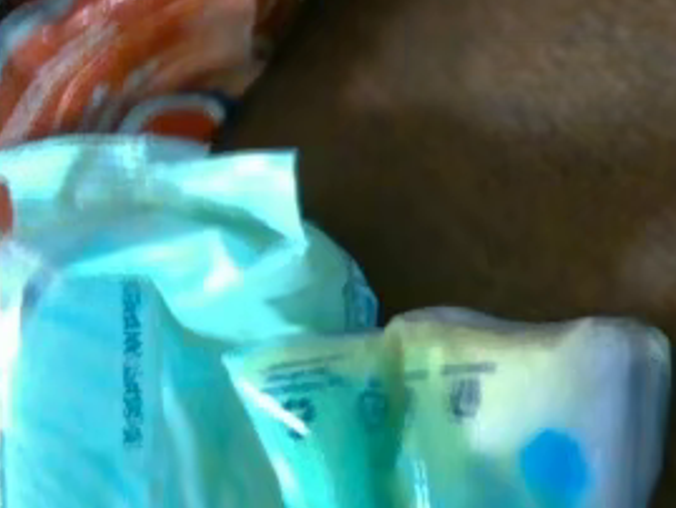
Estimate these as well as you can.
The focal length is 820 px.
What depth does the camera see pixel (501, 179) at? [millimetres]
111 millimetres
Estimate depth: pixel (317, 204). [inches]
5.4 inches
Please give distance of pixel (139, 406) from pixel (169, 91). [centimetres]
6.0 centimetres
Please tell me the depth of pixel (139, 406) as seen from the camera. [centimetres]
10.1 centimetres
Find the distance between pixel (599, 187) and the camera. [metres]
0.099 metres
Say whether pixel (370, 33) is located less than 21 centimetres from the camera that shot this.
yes
